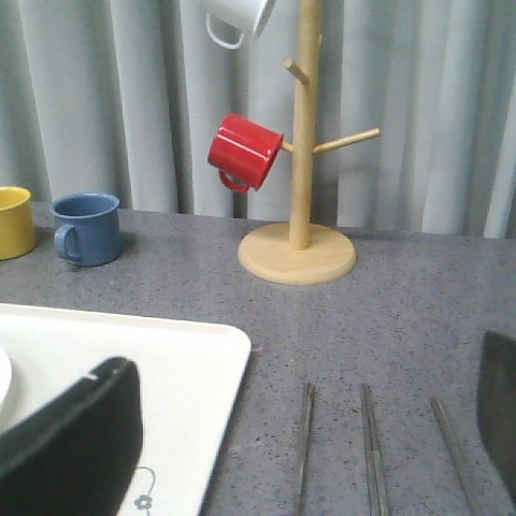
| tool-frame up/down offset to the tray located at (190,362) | 7.7 in down. |
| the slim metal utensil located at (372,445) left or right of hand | Right. |
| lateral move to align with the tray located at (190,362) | 4.2 in left. |
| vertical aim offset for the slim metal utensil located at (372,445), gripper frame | 8.4 in down. |
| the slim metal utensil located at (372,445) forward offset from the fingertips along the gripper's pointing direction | 9.0 in. |
